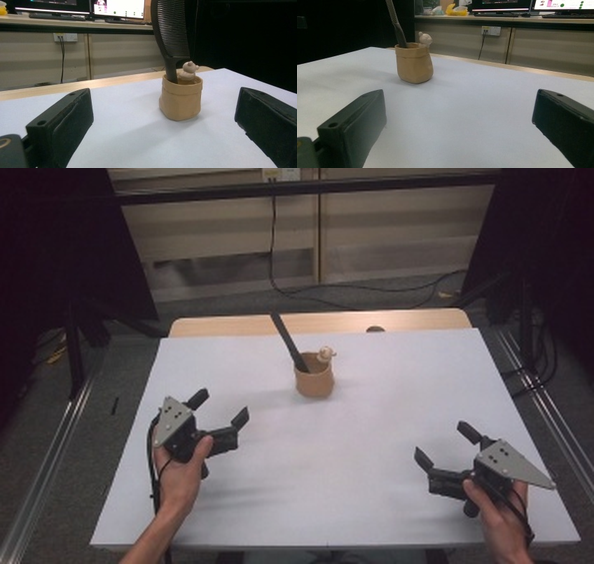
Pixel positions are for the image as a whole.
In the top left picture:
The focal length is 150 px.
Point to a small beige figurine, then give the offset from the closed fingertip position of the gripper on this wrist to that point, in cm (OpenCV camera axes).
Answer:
(188, 70), offset (6.9, -3.3, 18.9)

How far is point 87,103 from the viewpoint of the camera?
8.5 cm

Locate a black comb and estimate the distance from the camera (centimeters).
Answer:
[171, 32], 22.6 centimeters

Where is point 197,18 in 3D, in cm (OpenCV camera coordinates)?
(44.8, -60.8, 140.1)

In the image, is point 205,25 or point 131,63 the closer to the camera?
point 205,25

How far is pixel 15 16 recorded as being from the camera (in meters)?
1.15

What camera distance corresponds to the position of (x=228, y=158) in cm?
22.4

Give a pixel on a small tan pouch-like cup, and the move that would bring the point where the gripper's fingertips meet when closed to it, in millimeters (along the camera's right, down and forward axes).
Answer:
(181, 98), offset (48, 18, 156)

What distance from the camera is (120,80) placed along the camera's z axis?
489 mm

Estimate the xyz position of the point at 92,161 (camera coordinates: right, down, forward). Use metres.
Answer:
(-0.073, 0.102, 0.198)

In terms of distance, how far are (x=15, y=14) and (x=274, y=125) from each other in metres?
1.83

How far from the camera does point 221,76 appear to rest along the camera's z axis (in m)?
0.55

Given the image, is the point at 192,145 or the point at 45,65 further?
the point at 45,65

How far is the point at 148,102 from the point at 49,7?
1588 millimetres

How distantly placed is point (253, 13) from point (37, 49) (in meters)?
1.64

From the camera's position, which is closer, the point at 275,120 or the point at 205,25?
the point at 275,120

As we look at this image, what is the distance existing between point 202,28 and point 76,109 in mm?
1591

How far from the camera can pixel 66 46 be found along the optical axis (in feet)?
4.12

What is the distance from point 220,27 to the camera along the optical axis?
4.671 feet

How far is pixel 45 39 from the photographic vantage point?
115.6cm
